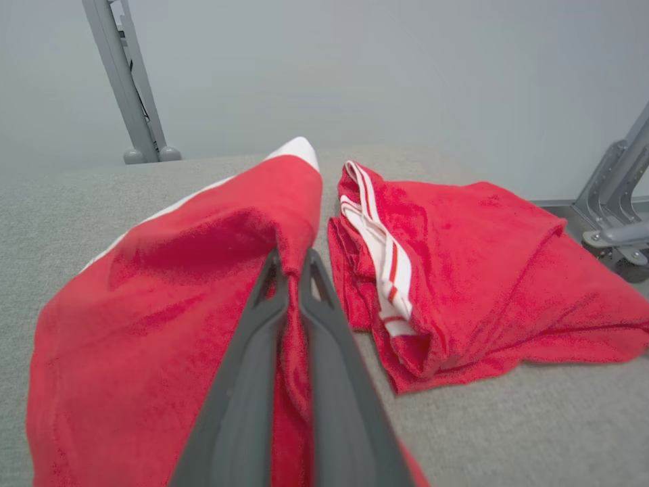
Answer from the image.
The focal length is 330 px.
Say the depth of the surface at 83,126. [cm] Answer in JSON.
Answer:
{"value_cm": 56.7}
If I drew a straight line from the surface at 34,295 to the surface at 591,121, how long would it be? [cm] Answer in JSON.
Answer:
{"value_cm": 103.0}
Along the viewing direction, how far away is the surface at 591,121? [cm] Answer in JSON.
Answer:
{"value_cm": 77.4}
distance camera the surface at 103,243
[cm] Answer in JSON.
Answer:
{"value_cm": 22.2}
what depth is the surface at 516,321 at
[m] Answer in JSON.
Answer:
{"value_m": 0.187}
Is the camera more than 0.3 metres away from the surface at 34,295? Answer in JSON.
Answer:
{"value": false}
